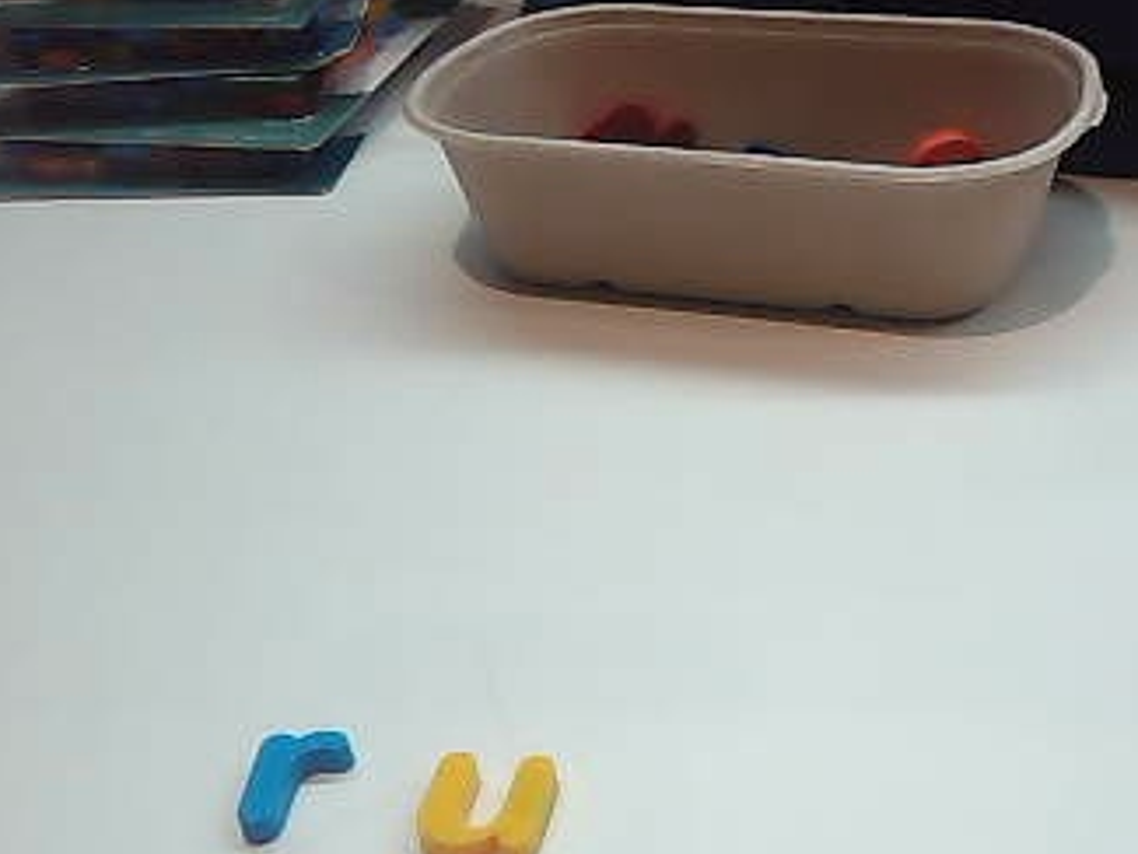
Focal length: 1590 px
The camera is eight inches above the table.
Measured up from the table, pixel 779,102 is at one inch.
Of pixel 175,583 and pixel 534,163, pixel 534,163 is higher.
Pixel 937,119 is one inch above the table.
